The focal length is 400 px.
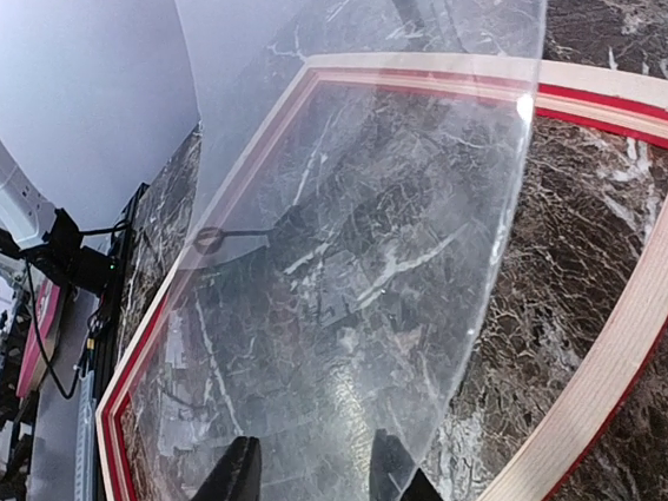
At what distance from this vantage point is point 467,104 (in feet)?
0.70

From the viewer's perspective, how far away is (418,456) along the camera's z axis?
15.0cm

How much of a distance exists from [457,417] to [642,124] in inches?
5.78

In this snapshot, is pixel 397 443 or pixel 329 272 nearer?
pixel 397 443

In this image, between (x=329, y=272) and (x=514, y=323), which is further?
(x=329, y=272)

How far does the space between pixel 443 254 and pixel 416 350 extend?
4.7cm

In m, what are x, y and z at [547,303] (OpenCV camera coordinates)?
(0.083, 0.021, 0.142)

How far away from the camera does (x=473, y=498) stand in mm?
127

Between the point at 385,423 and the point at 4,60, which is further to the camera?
the point at 4,60

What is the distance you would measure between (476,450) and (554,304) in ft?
0.21

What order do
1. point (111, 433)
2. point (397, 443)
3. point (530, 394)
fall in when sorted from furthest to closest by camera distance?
point (111, 433) → point (397, 443) → point (530, 394)

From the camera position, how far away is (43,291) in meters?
0.93

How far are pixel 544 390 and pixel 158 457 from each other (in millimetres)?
292

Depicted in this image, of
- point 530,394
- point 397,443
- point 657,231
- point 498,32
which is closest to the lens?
point 657,231

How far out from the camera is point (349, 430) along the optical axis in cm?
17.9

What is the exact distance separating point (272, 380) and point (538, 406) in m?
0.15

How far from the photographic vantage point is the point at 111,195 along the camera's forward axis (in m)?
0.69

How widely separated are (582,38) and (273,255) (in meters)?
0.24

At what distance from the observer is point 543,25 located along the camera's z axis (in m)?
0.19

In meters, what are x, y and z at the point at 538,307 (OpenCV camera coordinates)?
(0.081, 0.022, 0.144)

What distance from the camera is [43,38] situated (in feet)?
1.50

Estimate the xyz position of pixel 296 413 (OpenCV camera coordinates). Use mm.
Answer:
(-20, 88, 205)

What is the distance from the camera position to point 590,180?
5.78 inches
